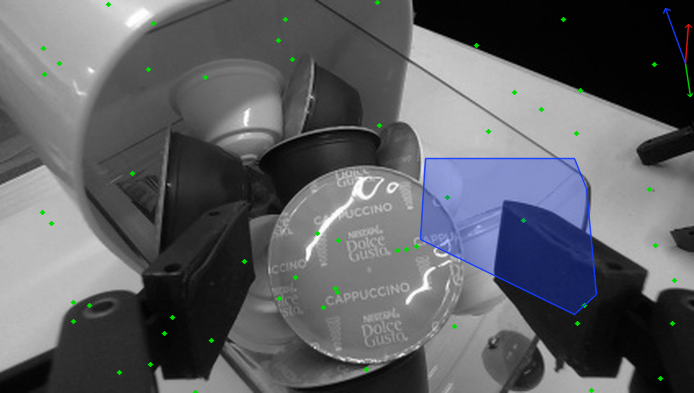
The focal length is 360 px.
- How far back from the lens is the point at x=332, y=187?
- The point at x=332, y=187 sits about 9.1 cm away.
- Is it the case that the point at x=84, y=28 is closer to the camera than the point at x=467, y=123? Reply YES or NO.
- YES
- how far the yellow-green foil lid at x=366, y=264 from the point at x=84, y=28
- They're about 7.9 cm apart.
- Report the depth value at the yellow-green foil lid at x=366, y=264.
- About 8.5 cm.
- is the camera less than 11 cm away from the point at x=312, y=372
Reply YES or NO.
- YES
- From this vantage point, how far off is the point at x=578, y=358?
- 6.8 cm or so.
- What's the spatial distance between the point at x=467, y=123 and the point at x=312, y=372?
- 34.3 cm
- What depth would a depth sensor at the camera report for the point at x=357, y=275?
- Depth: 8.5 cm.
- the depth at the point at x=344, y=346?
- Roughly 8.1 cm.
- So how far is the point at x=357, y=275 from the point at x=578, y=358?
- 4.7 cm
